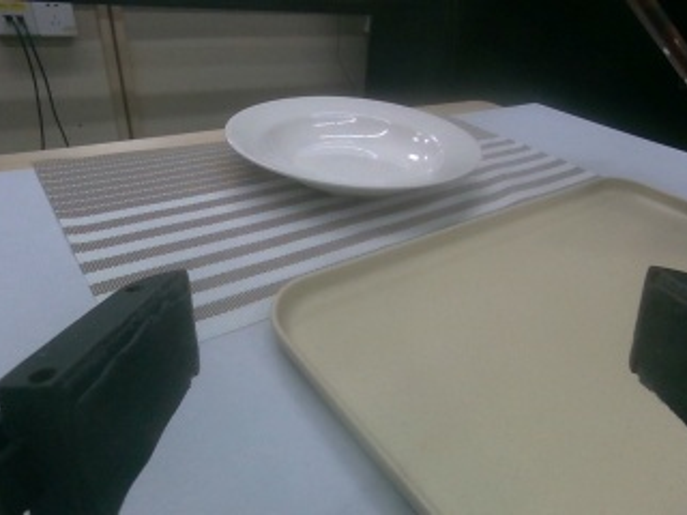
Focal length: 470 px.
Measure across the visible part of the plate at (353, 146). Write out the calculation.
True size: about 20.6 cm
Opposite edges: (230, 145), (479, 145)
Size in pixels = 479 - 230 = 249 px
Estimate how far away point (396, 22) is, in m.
1.507
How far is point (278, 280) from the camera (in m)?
0.270
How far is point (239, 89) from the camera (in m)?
1.585
